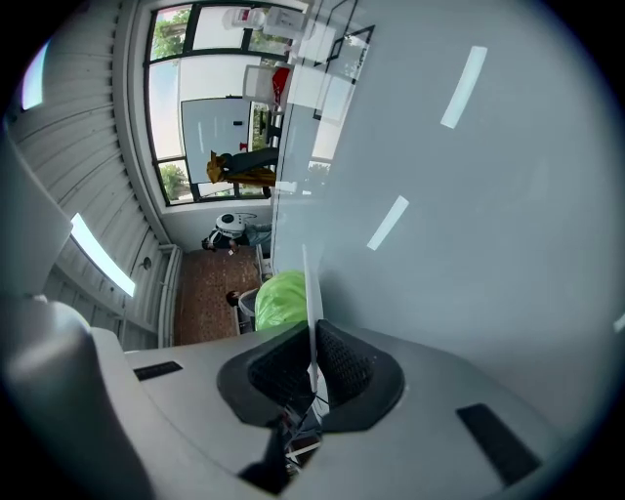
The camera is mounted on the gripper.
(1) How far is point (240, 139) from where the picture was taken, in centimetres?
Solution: 158.7 centimetres.
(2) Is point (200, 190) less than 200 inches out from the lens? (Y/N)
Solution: Y.
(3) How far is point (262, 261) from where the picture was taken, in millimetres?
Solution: 2738 millimetres.
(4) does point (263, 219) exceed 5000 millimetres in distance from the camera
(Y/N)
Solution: N.
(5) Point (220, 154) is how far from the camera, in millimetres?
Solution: 1628 millimetres.
